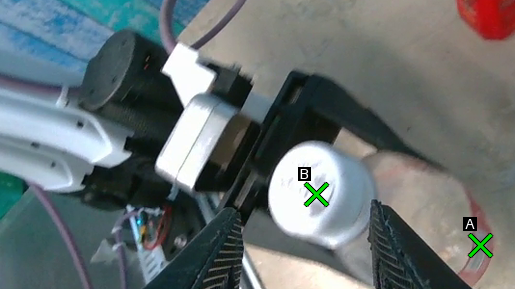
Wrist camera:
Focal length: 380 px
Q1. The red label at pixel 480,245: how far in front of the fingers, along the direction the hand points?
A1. Approx. 66 millimetres.

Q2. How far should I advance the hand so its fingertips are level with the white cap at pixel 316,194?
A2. Approx. 21 millimetres.

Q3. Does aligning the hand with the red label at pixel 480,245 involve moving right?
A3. Yes.

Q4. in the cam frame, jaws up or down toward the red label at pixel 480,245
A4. Down.

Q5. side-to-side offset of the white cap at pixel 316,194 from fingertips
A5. Right by 4 millimetres.

